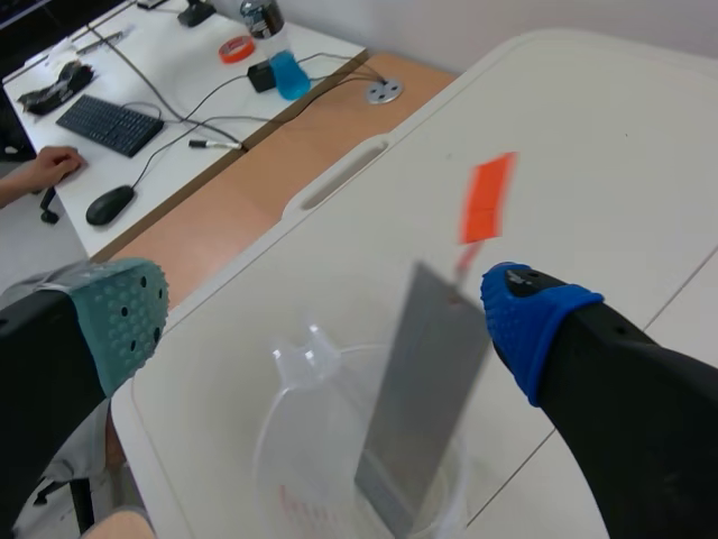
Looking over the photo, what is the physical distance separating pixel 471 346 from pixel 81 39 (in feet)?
6.285

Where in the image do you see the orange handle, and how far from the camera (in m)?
[487,199], 0.350 m

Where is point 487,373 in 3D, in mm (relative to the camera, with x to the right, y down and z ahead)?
(76, 66, 273)

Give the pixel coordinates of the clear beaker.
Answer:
(294,477)

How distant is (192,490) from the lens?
0.280 meters

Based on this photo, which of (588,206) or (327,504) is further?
(588,206)

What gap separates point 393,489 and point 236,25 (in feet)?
4.384

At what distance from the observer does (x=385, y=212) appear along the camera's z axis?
1.214 feet

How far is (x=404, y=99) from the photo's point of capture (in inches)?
32.33

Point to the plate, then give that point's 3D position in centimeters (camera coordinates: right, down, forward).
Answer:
(426, 382), at (2.6, 4.8, 18.2)

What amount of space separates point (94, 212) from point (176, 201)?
0.158m

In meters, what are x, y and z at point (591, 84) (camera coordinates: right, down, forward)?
(0.203, -0.163, 0.388)

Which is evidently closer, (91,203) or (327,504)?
(327,504)

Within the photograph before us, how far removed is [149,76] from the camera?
1.190m

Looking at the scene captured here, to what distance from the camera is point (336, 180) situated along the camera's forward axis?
0.421 meters

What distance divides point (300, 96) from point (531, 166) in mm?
678

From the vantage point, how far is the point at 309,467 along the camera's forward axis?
26.9cm

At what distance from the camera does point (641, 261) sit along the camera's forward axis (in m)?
0.285

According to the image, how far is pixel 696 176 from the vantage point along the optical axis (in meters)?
0.308
